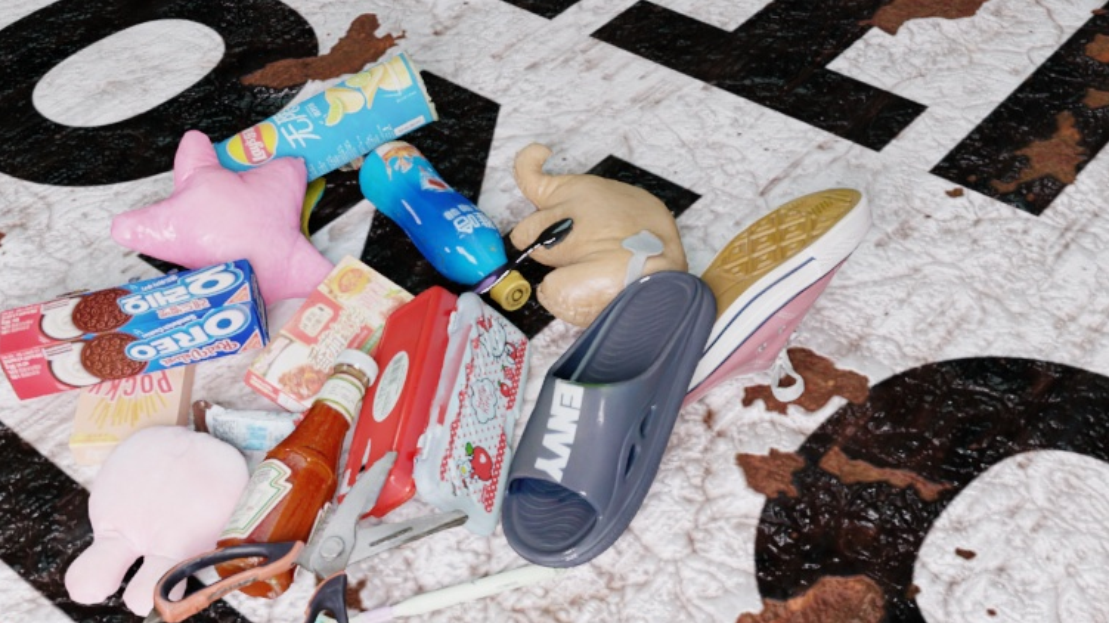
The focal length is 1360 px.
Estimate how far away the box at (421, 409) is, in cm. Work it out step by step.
Edges: (436, 286), (391, 511)
Physical size: about 17.8 cm
Size in pixels = sqrt((436 - 391)^2 + (511 - 286)^2) = 229 px
Distance from the camera = focal length * physical size / size in pixels = 1360 * 17.8 / 229 = 105.7 cm
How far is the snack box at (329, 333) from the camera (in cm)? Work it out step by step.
Edges: (383, 275), (272, 401)
Physical size: about 13.7 cm
Size in pixels = sqrt((383 - 272)^2 + (401 - 275)^2) = 168 px
Distance from the camera = focal length * physical size / size in pixels = 1360 * 13.7 / 168 = 110.9 cm
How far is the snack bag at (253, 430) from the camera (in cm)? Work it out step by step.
Edges: (192, 412), (296, 425)
Physical size: about 8.1 cm
Size in pixels = sqrt((296 - 192)^2 + (425 - 412)^2) = 105 px
Distance from the camera = focal length * physical size / size in pixels = 1360 * 8.1 / 105 = 104.9 cm
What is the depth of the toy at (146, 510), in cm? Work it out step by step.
Edges: (182, 426), (93, 604)
Physical size: about 14.5 cm
Size in pixels = sqrt((182 - 93)^2 + (604 - 426)^2) = 199 px
Distance from the camera = focal length * physical size / size in pixels = 1360 * 14.5 / 199 = 99.1 cm
